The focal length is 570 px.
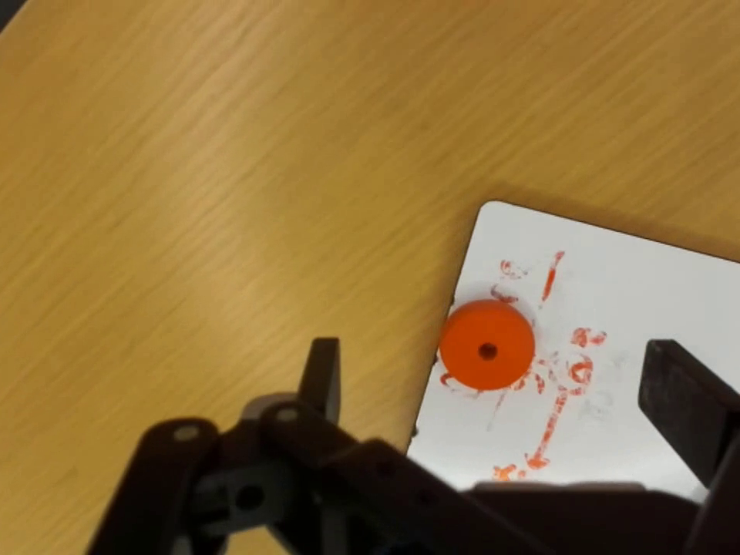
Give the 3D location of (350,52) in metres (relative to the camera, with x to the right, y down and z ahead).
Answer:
(-0.007, -0.083, 0.211)

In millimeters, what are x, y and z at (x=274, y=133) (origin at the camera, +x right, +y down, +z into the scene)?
(-37, -56, 223)

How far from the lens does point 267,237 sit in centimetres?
23.6

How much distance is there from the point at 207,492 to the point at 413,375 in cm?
15.4

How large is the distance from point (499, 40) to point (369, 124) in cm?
5.6

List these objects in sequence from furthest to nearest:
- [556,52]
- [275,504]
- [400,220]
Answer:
[400,220] → [556,52] → [275,504]

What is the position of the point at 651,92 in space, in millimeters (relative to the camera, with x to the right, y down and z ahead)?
(102, -67, 203)

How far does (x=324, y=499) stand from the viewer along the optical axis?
3.73 inches

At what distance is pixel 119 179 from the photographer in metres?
0.235

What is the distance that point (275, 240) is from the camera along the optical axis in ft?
0.775

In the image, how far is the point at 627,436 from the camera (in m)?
0.236

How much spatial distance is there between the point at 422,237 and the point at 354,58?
73 mm

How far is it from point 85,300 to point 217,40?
12.7 centimetres

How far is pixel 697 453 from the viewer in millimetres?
130

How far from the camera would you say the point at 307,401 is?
0.123 meters

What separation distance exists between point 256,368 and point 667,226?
0.594ft

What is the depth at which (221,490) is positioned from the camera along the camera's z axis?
0.361 feet

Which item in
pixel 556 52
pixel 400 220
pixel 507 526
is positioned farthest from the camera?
pixel 400 220

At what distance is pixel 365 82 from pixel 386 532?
0.172 metres

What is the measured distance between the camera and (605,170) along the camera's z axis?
21.3 centimetres

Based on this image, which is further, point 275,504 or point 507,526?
point 275,504

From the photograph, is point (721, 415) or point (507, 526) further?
point (721, 415)
